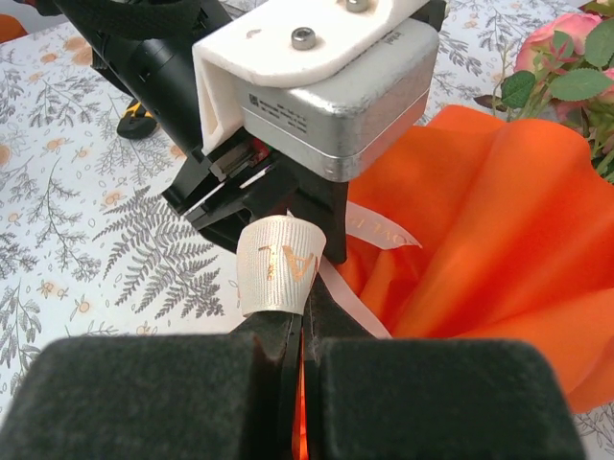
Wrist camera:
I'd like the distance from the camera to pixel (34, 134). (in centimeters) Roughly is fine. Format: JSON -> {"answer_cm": 42}
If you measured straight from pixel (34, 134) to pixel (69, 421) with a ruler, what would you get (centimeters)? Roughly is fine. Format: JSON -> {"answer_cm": 50}
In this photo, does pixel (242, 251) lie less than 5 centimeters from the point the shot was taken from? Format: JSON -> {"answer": false}
